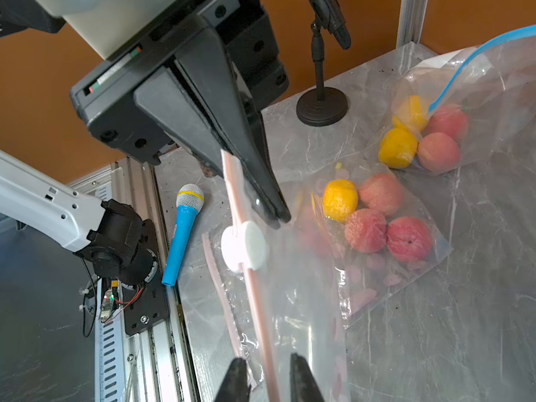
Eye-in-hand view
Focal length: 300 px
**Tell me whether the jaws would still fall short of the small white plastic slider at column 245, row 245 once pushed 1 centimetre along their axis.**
Yep

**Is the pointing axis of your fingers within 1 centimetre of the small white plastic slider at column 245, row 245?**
Nope

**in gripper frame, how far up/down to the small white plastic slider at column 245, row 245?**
2.9 cm up

